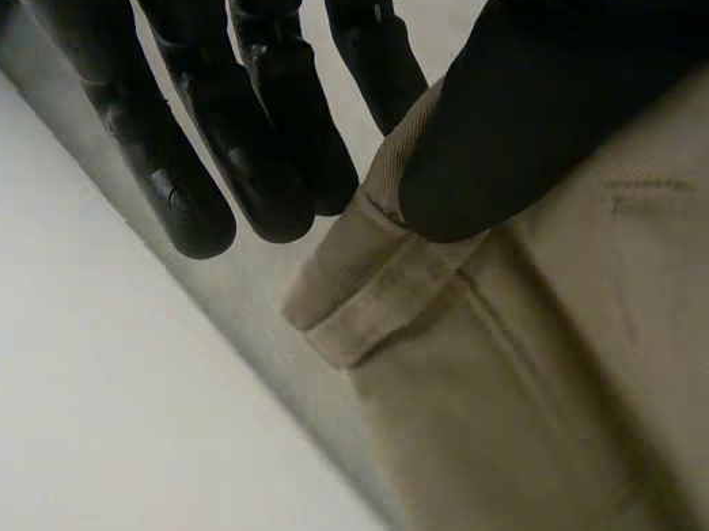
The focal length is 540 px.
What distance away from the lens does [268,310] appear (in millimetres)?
776

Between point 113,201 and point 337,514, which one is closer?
point 337,514

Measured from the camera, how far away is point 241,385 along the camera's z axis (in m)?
0.701

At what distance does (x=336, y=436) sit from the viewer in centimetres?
70.3

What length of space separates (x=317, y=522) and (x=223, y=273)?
1.304 feet

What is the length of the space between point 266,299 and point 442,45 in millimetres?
437

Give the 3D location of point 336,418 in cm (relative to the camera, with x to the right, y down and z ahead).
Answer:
(-2.4, 20.2, 70.7)

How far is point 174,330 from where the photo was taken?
0.703 m

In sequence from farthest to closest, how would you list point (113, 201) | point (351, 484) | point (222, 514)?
1. point (113, 201)
2. point (351, 484)
3. point (222, 514)

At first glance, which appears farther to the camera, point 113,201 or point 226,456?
point 113,201

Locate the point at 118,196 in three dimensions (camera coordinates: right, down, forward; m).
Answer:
(-0.422, -0.124, 0.937)

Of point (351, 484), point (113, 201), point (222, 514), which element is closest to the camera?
point (222, 514)

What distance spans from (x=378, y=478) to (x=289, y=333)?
225 mm

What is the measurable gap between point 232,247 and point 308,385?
245mm

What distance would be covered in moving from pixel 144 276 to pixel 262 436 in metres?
0.312

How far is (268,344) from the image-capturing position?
76.7cm

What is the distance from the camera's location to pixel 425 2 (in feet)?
2.453

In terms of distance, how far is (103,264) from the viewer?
732 mm

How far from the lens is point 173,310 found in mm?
750

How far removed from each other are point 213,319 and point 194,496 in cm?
35.6

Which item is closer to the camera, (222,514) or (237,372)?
(222,514)

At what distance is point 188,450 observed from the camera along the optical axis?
524mm

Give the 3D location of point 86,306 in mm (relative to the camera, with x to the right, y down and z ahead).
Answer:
(-315, 48, 618)
